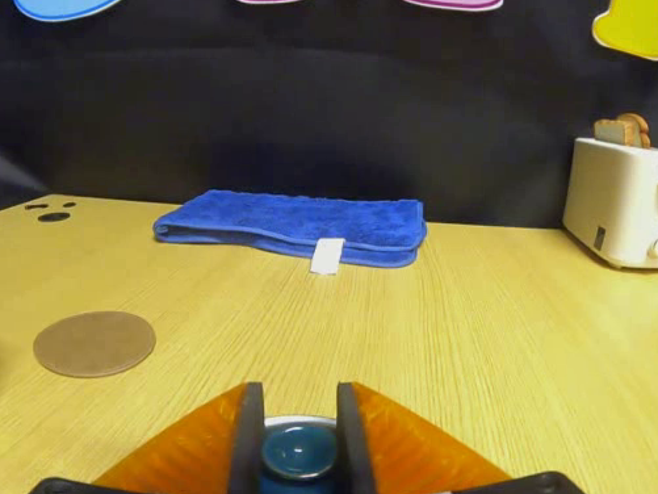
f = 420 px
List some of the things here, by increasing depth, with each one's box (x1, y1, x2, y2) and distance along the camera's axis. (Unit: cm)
1. round brown coaster: [33, 311, 155, 377], 29.3 cm
2. blue towel: [154, 189, 427, 268], 55.6 cm

